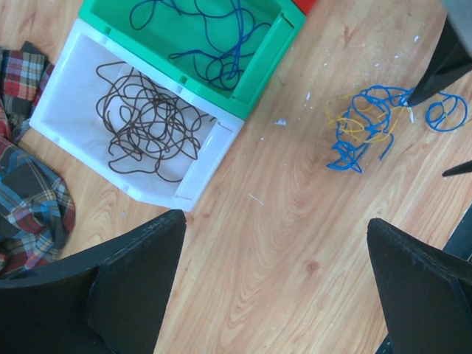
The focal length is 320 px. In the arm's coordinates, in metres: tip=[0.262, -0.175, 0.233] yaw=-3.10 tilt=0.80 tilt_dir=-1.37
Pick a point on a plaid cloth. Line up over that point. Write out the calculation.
Plaid cloth: pixel (15, 202)
Going straight down, the gripper lands at: (310, 180)
Offset right in the image ~ -0.370 m
Offset up in the image ~ -0.035 m
Image right, in the arm's axes = (cos(yaw), sin(yaw)) = (cos(-3.10), sin(-3.10)) = (-0.999, -0.042)
Image up, in the arm's axes = (-sin(yaw), cos(yaw)) = (0.042, -0.999)
Move = offset right * image right + offset up * image up = -0.370 * (-0.999, -0.042) + (-0.035) * (0.042, -0.999) = (0.368, 0.051) m
New position = tip + move = (0.262, -0.175) + (0.368, 0.051) = (0.630, -0.124) m
Length of the move = sqrt(0.368**2 + 0.051**2) = 0.372 m
Lined up already (within 0.02 m)? 0.372 >= 0.02, so no
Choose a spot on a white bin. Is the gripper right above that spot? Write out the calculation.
White bin: pixel (65, 119)
Going straight down, the gripper lands at: (310, 180)
Offset right in the image ~ -0.260 m
Offset up in the image ~ 0.065 m
Image right, in the arm's axes = (cos(yaw), sin(yaw)) = (cos(-3.10), sin(-3.10)) = (-0.999, -0.042)
Image up, in the arm's axes = (-sin(yaw), cos(yaw)) = (0.042, -0.999)
Move = offset right * image right + offset up * image up = -0.260 * (-0.999, -0.042) + 0.065 * (0.042, -0.999) = (0.262, -0.054) m
New position = tip + move = (0.262, -0.175) + (0.262, -0.054) = (0.524, -0.229) m
Length of the move = sqrt(0.262**2 + (-0.054)**2) = 0.268 m
Lined up (within 0.02 m)? 0.268 >= 0.02, so no
